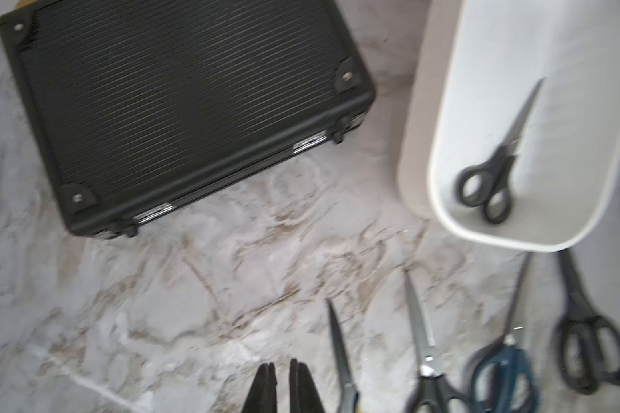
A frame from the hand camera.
Q: If horizontal pixel positions are counted from the image's right edge, is the scissors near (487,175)'s value larger or smaller than the gripper's?
A: smaller
Q: Which side should I shove the scissors from, right or left, so it slides out of the frame across the closer side edge?
A: left
